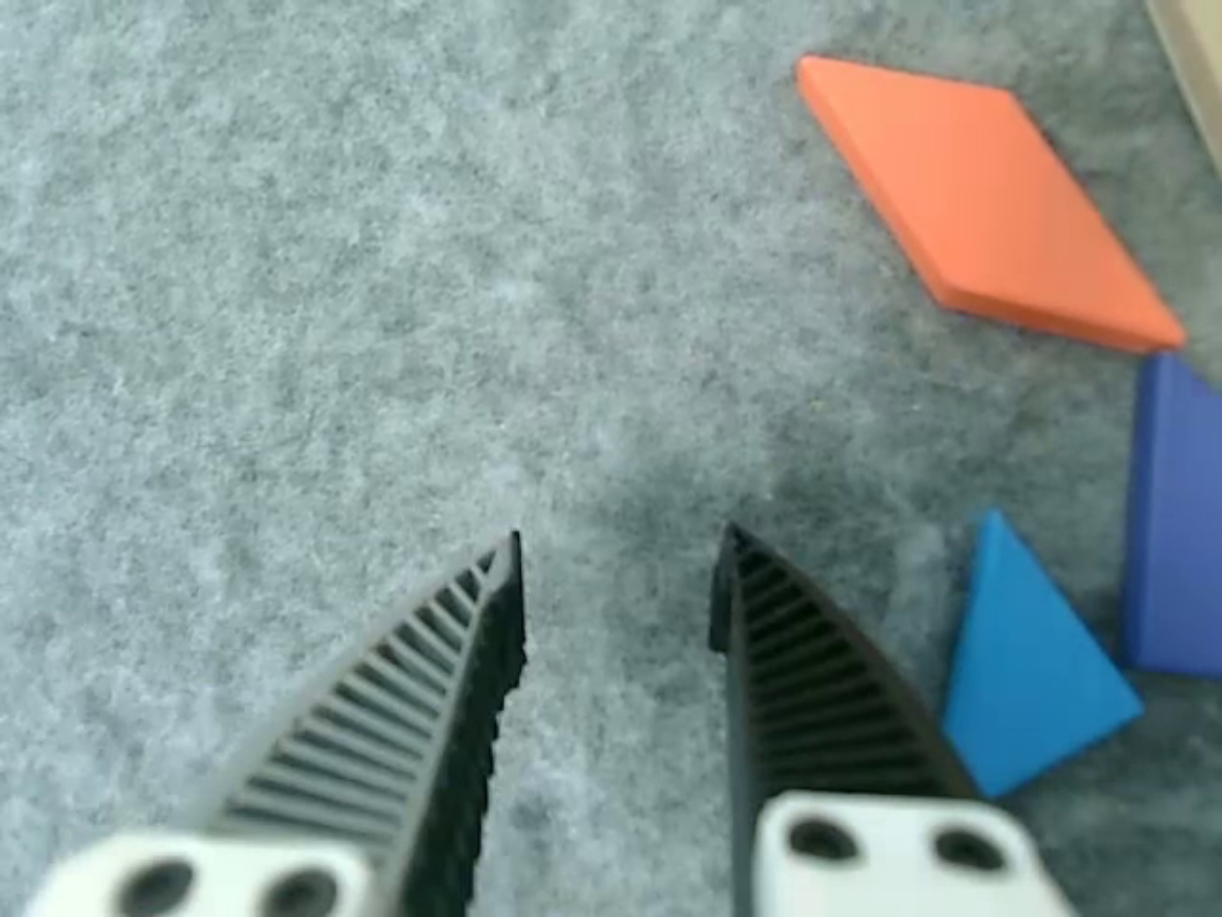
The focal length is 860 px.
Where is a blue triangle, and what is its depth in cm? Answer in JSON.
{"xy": [1037, 688], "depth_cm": 12.6}
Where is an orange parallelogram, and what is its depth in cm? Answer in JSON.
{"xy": [995, 224], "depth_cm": 13.5}
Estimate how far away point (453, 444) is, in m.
0.162
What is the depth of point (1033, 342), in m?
0.140
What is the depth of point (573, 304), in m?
0.160
